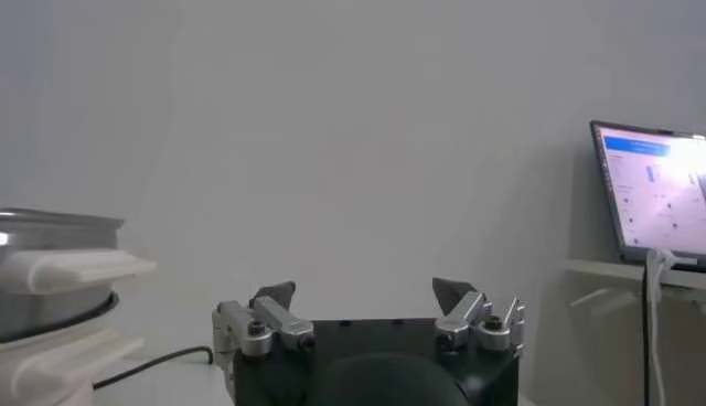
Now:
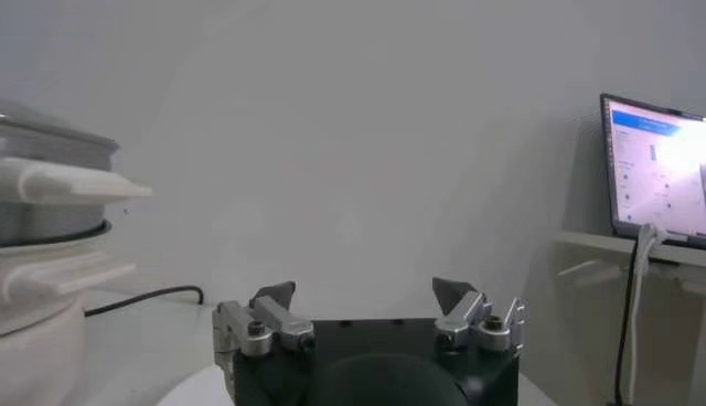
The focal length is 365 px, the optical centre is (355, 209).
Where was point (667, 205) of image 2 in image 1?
[673, 225]
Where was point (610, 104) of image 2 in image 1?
[601, 130]
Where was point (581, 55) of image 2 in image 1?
[566, 86]
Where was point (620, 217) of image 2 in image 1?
[626, 242]
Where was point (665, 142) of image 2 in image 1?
[661, 163]
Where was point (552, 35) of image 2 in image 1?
[535, 71]
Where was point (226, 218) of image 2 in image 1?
[233, 275]
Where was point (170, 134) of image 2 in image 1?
[174, 196]
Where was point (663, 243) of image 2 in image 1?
[672, 268]
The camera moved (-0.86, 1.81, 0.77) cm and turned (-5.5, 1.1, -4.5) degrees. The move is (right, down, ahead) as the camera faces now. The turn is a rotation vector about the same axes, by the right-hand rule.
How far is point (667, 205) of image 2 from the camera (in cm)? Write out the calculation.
Match in image 1: (673, 225)
Lens distortion: small
Corrected for the turn = (673, 225) rotated by (5.5, -1.1, 4.5) degrees = (659, 214)
Parallax in y = 214 - 205 = 9 px, too small to triangulate
Depth by eye ≈ 63.3 cm
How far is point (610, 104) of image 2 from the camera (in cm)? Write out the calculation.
Match in image 1: (601, 130)
Lens distortion: small
Corrected for the turn = (601, 130) rotated by (5.5, -1.1, 4.5) degrees = (603, 113)
Parallax in y = 113 - 104 = 9 px, too small to triangulate
Depth by eye ≈ 68.9 cm
